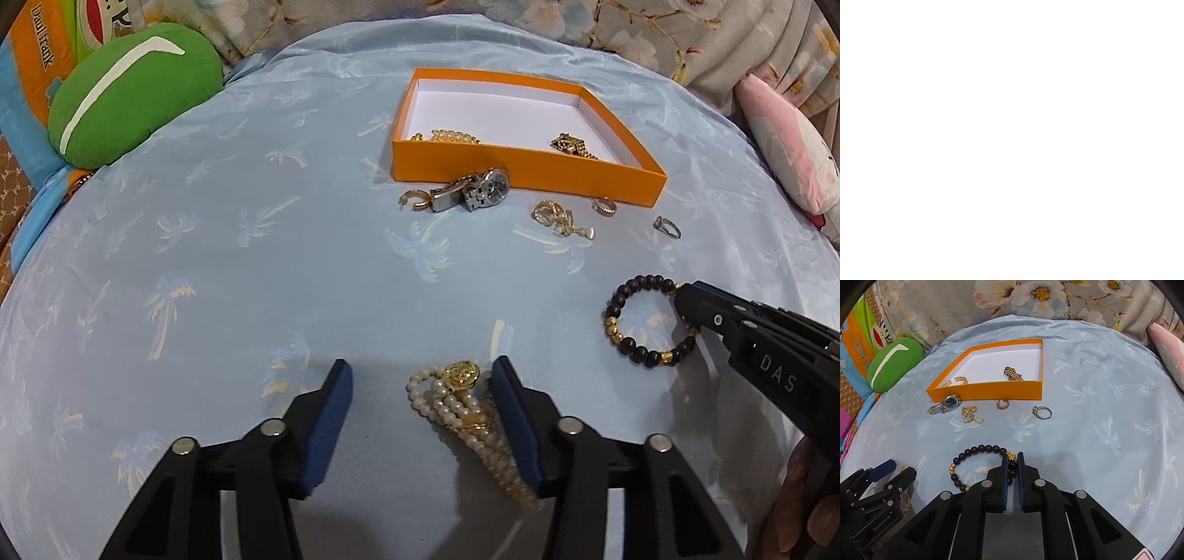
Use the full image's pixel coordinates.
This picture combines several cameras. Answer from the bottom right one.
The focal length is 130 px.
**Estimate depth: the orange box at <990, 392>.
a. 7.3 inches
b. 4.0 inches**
a. 7.3 inches

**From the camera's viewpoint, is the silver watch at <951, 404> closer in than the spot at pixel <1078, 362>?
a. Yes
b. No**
a. Yes

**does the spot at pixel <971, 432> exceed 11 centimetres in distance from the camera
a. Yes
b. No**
a. Yes

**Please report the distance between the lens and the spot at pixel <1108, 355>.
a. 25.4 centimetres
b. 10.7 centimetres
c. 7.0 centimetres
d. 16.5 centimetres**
a. 25.4 centimetres

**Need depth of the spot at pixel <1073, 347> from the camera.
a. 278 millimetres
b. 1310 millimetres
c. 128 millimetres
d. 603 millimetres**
a. 278 millimetres

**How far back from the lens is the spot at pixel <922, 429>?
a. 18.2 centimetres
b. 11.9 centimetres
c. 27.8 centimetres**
a. 18.2 centimetres

